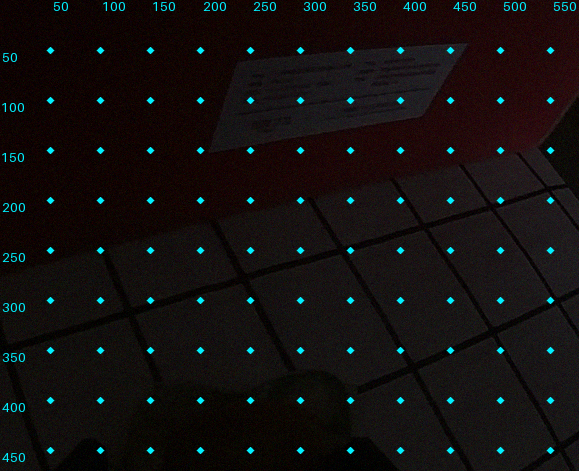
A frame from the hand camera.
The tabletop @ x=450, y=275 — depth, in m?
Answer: 0.229m.
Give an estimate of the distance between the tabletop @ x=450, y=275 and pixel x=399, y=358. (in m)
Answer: 0.043m.
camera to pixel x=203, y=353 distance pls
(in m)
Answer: 0.185m.
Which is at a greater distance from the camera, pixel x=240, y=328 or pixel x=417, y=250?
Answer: Pixel x=417, y=250.
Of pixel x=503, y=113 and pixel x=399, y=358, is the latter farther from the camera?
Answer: No.
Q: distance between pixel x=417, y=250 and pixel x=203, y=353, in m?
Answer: 0.089m.
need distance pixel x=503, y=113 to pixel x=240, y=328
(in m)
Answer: 0.134m.
